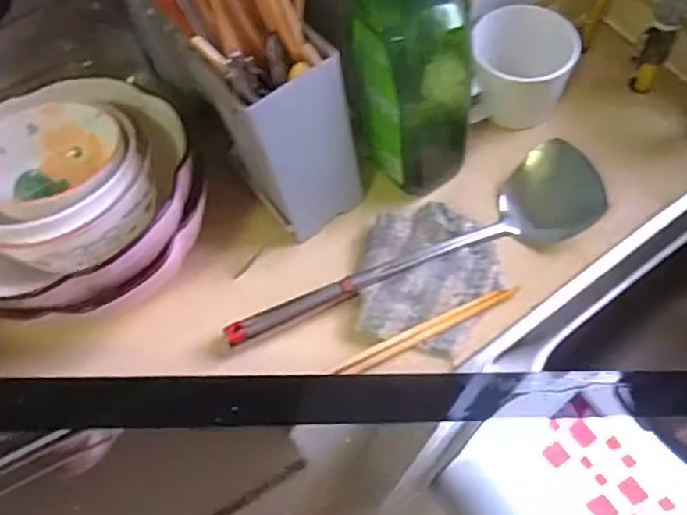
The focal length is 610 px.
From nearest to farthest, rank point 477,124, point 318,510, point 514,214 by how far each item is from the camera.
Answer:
point 514,214 → point 477,124 → point 318,510

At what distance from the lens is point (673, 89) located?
62.9 cm

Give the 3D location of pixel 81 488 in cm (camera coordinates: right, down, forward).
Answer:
(-42.7, 38.2, 108.4)

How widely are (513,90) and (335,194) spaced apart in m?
0.20

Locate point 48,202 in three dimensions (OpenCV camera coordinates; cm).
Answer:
(-22.5, -4.3, 50.8)

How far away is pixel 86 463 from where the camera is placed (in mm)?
1087

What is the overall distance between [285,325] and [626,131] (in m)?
0.41

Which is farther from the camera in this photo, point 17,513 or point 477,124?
point 17,513

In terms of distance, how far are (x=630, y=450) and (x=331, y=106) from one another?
1.11 meters

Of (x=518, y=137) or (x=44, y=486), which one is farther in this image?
(x=44, y=486)

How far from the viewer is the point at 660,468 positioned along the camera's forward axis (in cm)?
117.0

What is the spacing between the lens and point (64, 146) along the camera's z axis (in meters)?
0.57

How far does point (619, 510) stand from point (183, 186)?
1277 mm

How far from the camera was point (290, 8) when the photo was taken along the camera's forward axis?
431 mm

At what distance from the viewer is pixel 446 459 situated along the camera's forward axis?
187.9 centimetres

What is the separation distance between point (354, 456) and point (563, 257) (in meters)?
1.55

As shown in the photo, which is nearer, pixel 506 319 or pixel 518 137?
pixel 506 319

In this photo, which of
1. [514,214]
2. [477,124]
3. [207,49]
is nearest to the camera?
[207,49]

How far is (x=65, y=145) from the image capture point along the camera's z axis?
1.870 feet

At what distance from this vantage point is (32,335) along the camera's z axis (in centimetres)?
59.0

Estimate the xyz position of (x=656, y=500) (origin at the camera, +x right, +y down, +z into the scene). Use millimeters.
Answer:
(658, 513, 1213)

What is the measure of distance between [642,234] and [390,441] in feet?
5.12

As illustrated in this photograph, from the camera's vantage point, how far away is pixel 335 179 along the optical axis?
1.829 ft
